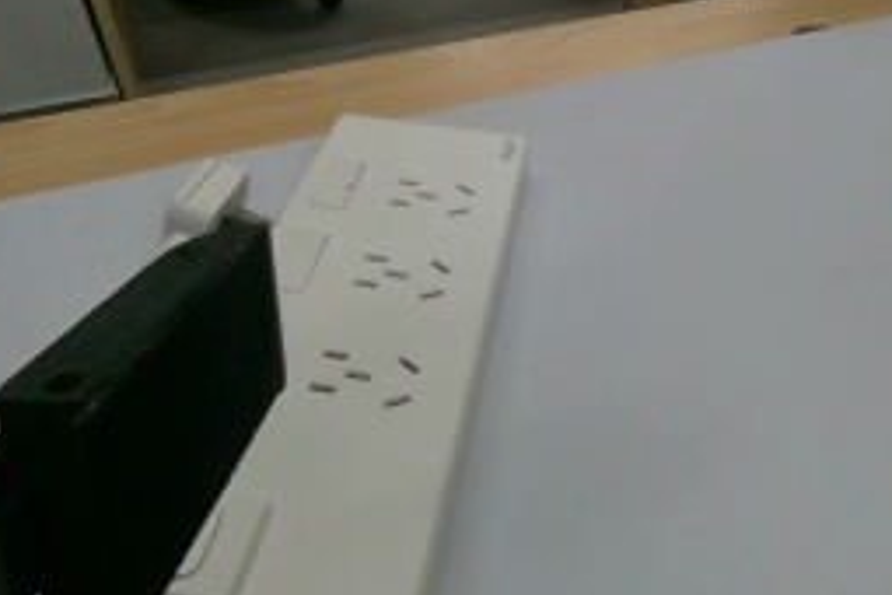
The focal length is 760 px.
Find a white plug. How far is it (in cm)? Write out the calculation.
Location: (208, 201)
Edges: (162, 245), (239, 168)
Apparent size = sqrt((239 - 162)^2 + (245 - 168)^2) = 109 px
True size ≈ 3.9 cm
Depth = focal length * true size / apparent size = 760 * 3.9 / 109 = 27.2 cm
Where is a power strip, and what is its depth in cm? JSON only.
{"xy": [309, 558], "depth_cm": 19.2}
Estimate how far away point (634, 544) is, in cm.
22.6
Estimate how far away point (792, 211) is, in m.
0.347
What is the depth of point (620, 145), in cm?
37.7
